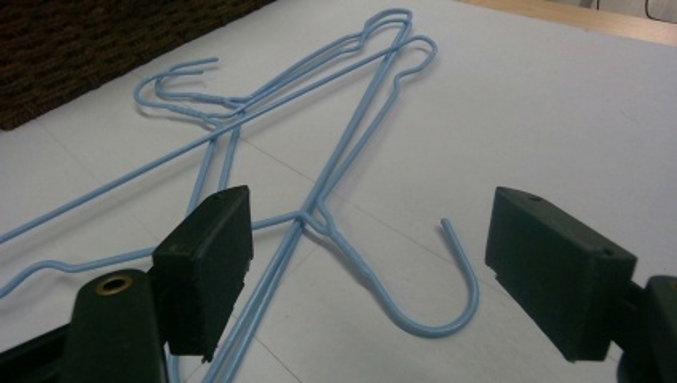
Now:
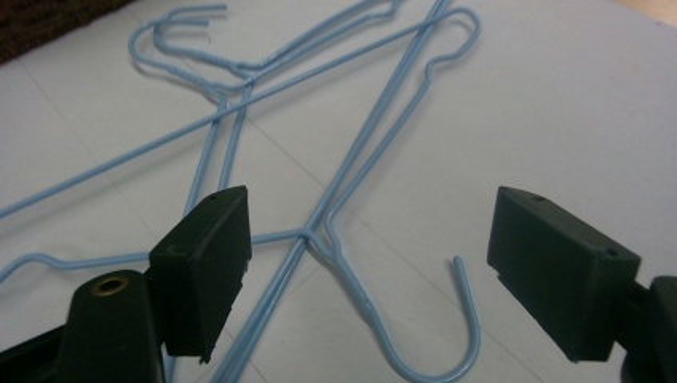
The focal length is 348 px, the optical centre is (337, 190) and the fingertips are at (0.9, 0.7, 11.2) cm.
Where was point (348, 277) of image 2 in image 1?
[344, 248]
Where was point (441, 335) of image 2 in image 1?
[440, 291]
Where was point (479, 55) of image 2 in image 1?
[440, 68]
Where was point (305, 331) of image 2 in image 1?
[308, 303]
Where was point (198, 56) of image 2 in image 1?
[195, 97]
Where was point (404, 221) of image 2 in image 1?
[392, 199]
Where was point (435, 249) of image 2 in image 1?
[423, 219]
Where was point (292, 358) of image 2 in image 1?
[297, 329]
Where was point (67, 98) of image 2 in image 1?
[79, 142]
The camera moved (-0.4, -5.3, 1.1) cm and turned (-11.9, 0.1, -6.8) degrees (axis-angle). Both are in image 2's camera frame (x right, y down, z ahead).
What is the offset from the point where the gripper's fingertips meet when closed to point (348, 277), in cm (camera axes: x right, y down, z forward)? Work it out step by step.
In image 1: (344, 248)
Lens distortion: small
With the camera's turn undone = (344, 248) rotated by (11.9, -0.1, 6.8) degrees = (341, 176)
Parallax in y = 176 - 277 = -101 px
Pixels from centre = 176 - 190 = -14 px
Depth = (focal length * move down - pixels from centre * move ahead) / parallax = (348 * (-5.3) - (-14) * 1.1) / (-101) = (-1844.4 - (-15.4)) / (-101) = -1829 / (-101) = 18.1 cm
Right of the camera = (x - centre x) * depth / focal length = (348 - 337) * 18.1 / 348 = 0.6 cm
Down from the camera = (y - centre y) * depth / focal length = (277 - 190) * 18.1 / 348 = 4.5 cm
Offset = (right, down, depth) - fingertips = (0.6, 4.5, 18.1) - (0.9, 0.7, 11.2) = (-0.3, 3.8, 6.9) cm
Between the fingers? no
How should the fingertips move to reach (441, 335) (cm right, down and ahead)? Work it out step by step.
In image 1: (440, 291)
Lens distortion: small
With the camera's turn undone = (440, 291) rotated by (11.9, -0.1, 6.8) degrees = (427, 227)
Parallax in y = 227 - 335 = -108 px
Pixels from centre = 227 - 190 = 37 px
Depth = (focal length * move down - pixels from centre * move ahead) / parallax = (348 * (-5.3) - 37 * 1.1) / (-108) = (-1844.4 - 40.7) / (-108) = -1885.1 / (-108) = 17.5 cm
Right of the camera = (x - centre x) * depth / focal length = (441 - 337) * 17.5 / 348 = 5.2 cm
Down from the camera = (y - centre y) * depth / focal length = (335 - 190) * 17.5 / 348 = 7.3 cm
Offset = (right, down, depth) - fingertips = (5.2, 7.3, 17.5) - (0.9, 0.7, 11.2) = (4.3, 6.6, 6.3) cm
Between the fingers? no
